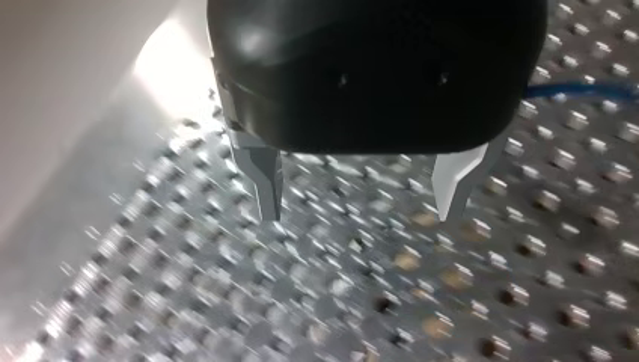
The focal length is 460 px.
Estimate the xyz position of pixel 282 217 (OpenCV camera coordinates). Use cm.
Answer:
(-1.9, 1.0, 20.3)

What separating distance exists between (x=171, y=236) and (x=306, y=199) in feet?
0.214

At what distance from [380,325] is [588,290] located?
2.92 inches

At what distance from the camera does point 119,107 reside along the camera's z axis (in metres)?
0.258

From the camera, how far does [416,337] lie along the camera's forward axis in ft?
0.549

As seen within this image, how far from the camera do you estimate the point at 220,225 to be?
0.208 m

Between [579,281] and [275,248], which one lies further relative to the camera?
[275,248]

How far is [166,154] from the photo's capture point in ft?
0.770

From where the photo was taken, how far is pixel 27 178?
249 millimetres

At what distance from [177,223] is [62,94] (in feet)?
0.427

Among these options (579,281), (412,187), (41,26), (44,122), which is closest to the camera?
(579,281)

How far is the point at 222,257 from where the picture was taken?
200mm

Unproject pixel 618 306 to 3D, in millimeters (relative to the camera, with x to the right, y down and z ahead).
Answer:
(100, 38, 157)

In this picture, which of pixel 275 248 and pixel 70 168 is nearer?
pixel 275 248

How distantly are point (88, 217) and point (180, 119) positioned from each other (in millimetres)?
67

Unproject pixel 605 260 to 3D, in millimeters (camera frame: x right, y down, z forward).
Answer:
(100, 23, 165)

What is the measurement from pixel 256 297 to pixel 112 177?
4.22 inches

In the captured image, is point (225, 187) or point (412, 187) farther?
point (225, 187)

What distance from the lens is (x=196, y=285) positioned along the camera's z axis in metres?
0.197

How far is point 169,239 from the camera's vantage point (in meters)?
0.211

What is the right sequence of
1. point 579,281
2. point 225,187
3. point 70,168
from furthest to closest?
point 70,168
point 225,187
point 579,281

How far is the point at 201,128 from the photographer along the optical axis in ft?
0.777
